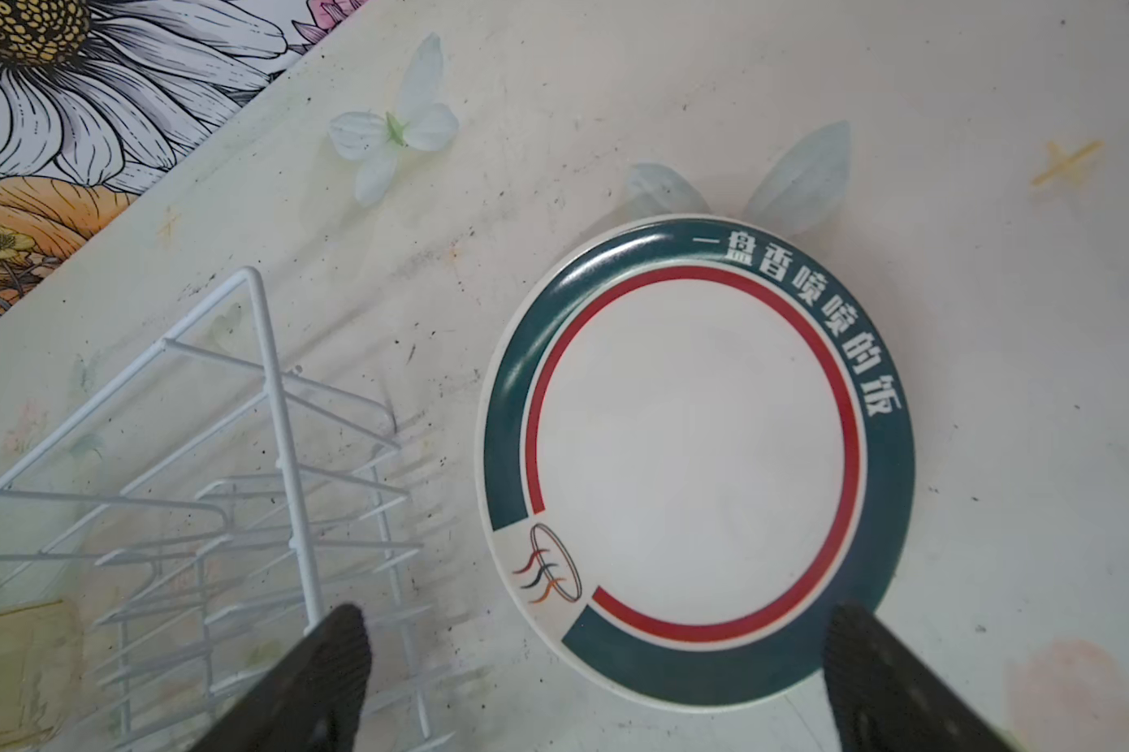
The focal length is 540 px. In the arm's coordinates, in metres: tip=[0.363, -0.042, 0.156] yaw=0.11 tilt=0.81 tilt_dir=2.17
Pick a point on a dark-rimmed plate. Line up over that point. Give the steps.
Dark-rimmed plate: pixel (694, 457)
Where the gripper would land: (741, 537)
Gap right in the image ≈ -0.017 m
Gap up in the image ≈ 0.028 m
Image right, in the arm's axes = (cos(yaw), sin(yaw)) = (cos(0.11), sin(0.11)) = (0.994, 0.110)
Image up, in the arm's axes = (-sin(yaw), cos(yaw)) = (-0.110, 0.994)
Move = gap right * image right + gap up * image up = -0.017 * (0.994, 0.110) + 0.028 * (-0.110, 0.994) = (-0.020, 0.026) m
Target = tip + move = (0.363, -0.042) + (-0.020, 0.026) = (0.343, -0.016) m
Length of the move = sqrt((-0.020)^2 + 0.026^2) = 0.033 m
Lined up before the move (within 0.02 m)? 0.033 >= 0.02, so no
